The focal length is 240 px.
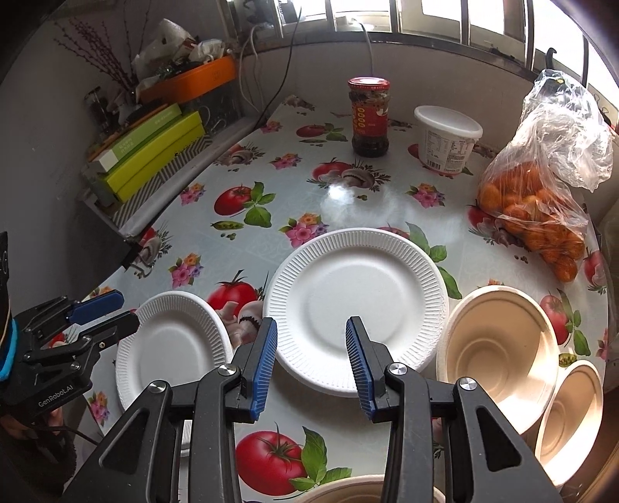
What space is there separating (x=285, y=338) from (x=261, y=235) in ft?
0.479

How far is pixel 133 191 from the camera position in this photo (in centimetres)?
39.5

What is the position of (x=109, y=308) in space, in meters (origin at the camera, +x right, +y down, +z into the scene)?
(-0.182, 0.042, 0.157)

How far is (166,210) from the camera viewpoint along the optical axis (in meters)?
0.375

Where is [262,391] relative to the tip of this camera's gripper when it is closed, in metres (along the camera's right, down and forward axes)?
(-0.018, 0.010, -0.052)

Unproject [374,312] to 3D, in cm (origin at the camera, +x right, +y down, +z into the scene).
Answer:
(6.2, 4.7, 21.7)

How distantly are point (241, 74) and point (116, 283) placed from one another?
0.597 meters

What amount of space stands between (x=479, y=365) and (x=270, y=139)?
0.533 meters

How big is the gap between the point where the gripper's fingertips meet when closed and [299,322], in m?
0.099

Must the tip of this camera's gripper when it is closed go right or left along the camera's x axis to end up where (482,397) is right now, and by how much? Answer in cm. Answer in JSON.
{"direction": "right", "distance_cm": 5.7}

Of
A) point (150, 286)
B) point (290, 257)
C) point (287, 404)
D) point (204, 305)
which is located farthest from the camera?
point (150, 286)

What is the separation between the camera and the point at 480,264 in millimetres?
230

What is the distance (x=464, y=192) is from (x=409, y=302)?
0.739 feet

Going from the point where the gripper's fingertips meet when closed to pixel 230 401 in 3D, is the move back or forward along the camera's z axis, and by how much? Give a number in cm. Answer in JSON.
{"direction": "back", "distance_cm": 6.4}

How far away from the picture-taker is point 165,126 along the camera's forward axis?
42.8 cm

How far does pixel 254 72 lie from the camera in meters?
0.472

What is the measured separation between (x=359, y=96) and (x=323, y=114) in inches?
9.96

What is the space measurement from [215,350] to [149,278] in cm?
18.2

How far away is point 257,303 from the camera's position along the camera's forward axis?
24.9 centimetres

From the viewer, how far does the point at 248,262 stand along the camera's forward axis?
0.282 metres

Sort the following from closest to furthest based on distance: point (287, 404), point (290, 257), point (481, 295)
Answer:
1. point (481, 295)
2. point (287, 404)
3. point (290, 257)

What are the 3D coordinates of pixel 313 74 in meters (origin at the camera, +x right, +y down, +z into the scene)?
(0.009, -0.448, 0.434)

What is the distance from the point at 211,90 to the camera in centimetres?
46.2

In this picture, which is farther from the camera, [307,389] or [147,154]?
[147,154]

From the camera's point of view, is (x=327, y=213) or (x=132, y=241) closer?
(x=327, y=213)

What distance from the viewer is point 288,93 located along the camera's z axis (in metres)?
0.504
